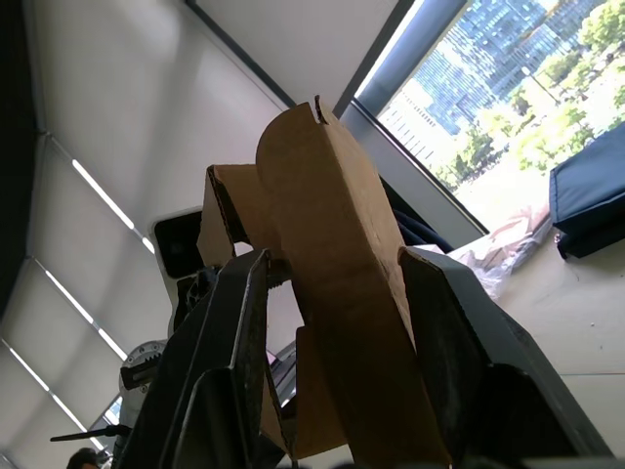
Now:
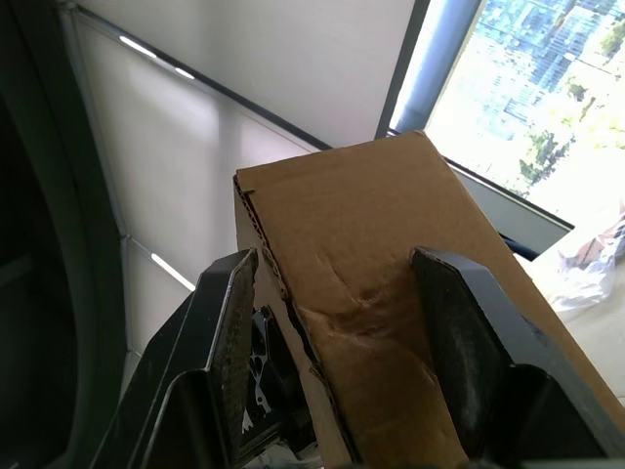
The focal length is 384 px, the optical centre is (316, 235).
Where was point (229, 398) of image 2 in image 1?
on the gripper
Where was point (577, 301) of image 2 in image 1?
hidden
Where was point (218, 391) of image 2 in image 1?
on the gripper
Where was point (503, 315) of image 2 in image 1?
on the gripper
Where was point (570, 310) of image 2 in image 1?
hidden
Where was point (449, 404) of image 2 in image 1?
on the gripper
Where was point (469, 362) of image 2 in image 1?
on the gripper
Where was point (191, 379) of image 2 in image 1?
on the gripper
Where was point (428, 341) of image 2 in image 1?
on the gripper
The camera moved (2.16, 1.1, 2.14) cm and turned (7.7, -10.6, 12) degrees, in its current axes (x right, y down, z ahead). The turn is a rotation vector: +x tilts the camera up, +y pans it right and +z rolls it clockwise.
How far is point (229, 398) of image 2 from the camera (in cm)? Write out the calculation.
Match in image 1: it moves with the camera, so can't triangulate
Depth by eye ≈ 6.9 cm
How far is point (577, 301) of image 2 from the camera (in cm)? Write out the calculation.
Match in image 1: hidden, so can't triangulate
Depth by eye ≈ 52.9 cm
